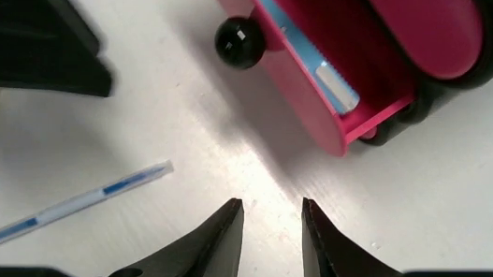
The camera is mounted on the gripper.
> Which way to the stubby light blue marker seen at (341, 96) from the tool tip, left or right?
Right, no doubt.
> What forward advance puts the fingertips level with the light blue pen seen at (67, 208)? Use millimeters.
Roughly 63 mm.
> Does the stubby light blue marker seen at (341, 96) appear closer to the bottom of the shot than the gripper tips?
No.
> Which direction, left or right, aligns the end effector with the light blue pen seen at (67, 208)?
Left, as far as I can tell.
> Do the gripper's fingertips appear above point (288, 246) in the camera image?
Yes.
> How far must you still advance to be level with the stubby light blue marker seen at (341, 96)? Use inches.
3.7 in forward.
